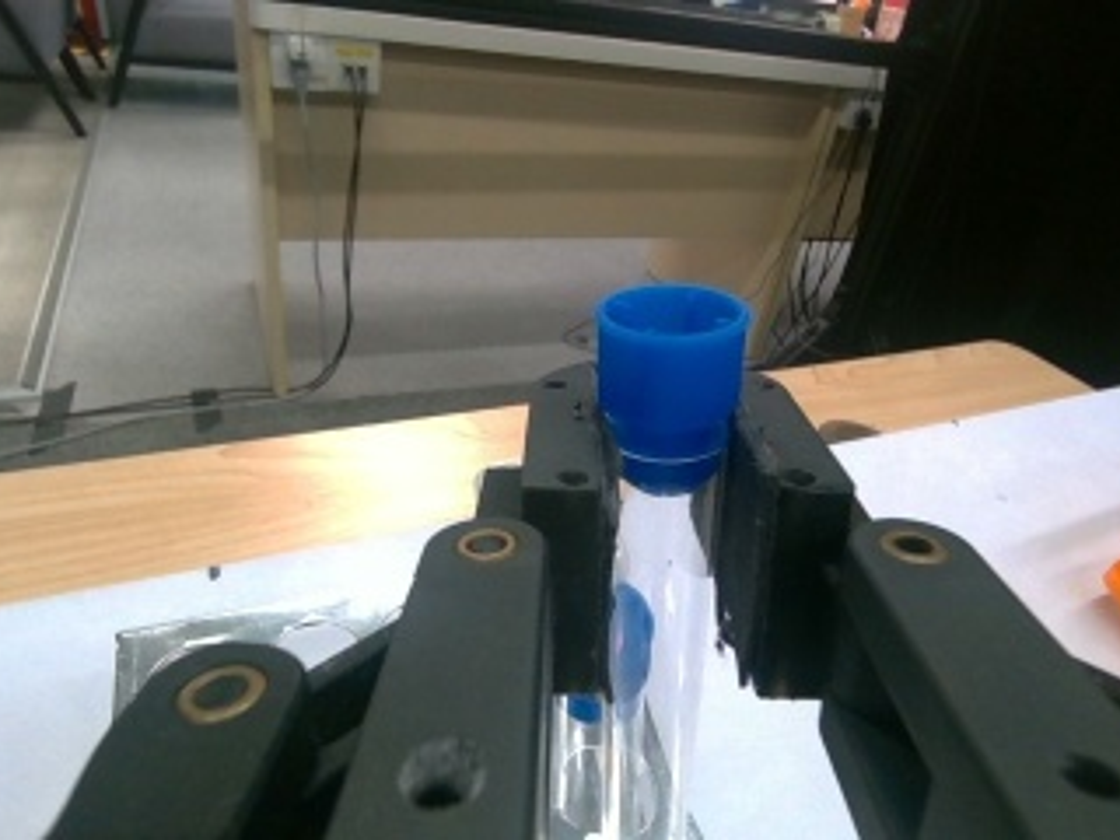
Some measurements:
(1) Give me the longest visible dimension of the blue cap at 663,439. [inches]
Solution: 1.1 inches.
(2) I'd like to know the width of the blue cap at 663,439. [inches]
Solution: 0.7 inches.
